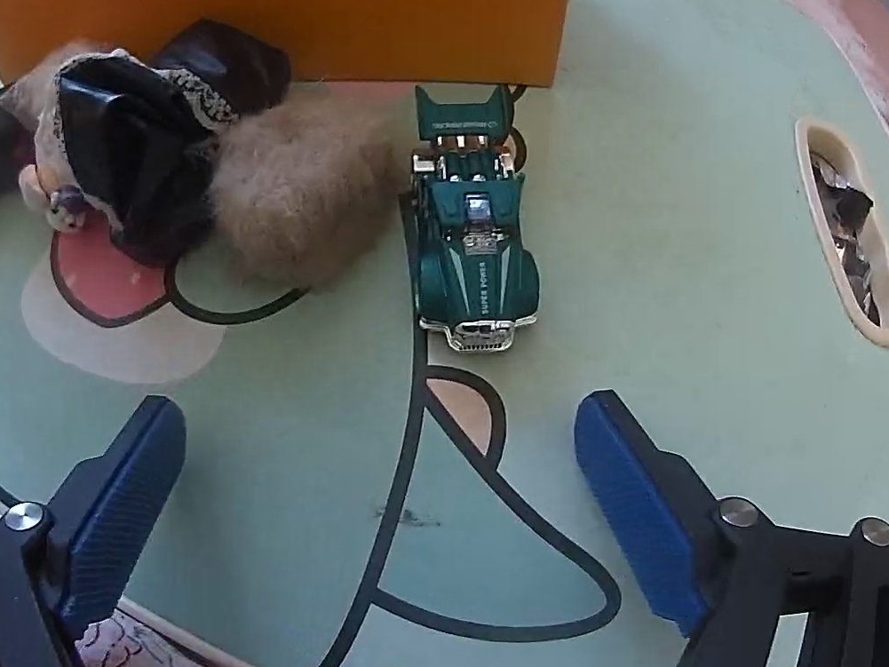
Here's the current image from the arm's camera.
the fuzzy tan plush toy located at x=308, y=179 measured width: 5 cm
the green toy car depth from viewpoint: 13 cm
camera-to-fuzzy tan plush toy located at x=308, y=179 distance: 14 cm
